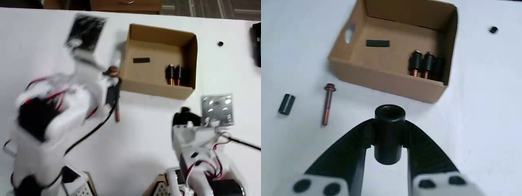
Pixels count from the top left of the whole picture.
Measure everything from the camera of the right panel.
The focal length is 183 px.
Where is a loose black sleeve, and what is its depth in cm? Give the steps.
Pixel: (286, 104)
Endpoints: (282, 114), (290, 94)
Apparent span = sqrt((290 - 282)^2 + (114 - 94)^2) = 22 px
Real span ≈ 3.7 cm
Distance = focal length * real span / apparent span = 183 * 3.7 / 22 = 30.8 cm
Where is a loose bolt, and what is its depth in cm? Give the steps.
Pixel: (328, 104)
Endpoints: (327, 124), (330, 83)
Apparent span = sqrt((330 - 327)^2 + (124 - 83)^2) = 41 px
Real span ≈ 7.2 cm
Distance = focal length * real span / apparent span = 183 * 7.2 / 41 = 32.1 cm
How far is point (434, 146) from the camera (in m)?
0.10
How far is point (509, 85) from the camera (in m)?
0.37
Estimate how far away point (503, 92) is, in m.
0.36
